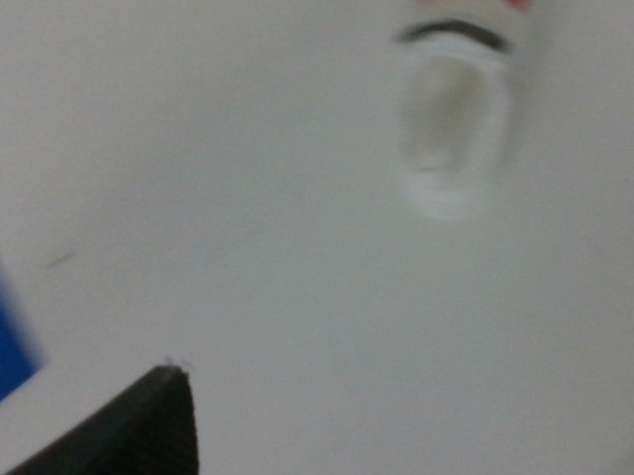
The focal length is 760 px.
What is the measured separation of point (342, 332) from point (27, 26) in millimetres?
217

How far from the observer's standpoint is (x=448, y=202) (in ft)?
0.998

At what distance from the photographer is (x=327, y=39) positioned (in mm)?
327

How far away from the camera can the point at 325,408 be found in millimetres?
321

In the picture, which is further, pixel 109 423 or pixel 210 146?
pixel 210 146

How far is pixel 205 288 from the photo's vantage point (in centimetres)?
34.2

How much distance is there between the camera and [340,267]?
12.61 inches

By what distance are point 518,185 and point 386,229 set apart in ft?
0.185

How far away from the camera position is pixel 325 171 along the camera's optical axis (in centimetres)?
32.4

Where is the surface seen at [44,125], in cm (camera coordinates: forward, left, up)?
(37.7, 13.0, 5.4)

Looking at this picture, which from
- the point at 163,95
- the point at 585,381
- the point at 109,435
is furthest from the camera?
the point at 163,95

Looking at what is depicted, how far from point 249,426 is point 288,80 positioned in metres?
0.151

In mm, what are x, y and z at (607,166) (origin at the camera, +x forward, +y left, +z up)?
(284, -110, 27)

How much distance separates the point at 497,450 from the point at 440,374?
36mm

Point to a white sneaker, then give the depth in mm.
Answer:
[457, 83], 268 mm

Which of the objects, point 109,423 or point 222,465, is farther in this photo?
point 222,465

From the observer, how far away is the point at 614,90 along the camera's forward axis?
0.932 ft

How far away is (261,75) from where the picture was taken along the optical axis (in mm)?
337
